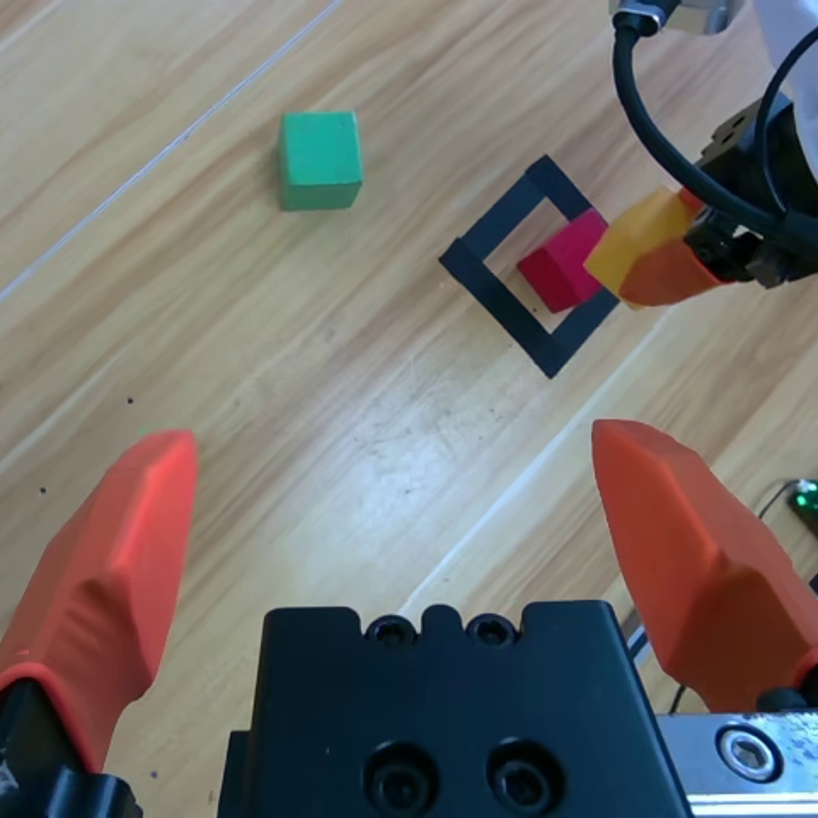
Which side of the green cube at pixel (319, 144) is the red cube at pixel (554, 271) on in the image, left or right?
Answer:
right
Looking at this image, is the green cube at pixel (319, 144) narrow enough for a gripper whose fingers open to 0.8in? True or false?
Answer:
false
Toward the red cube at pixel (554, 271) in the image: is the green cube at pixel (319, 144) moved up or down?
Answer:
down
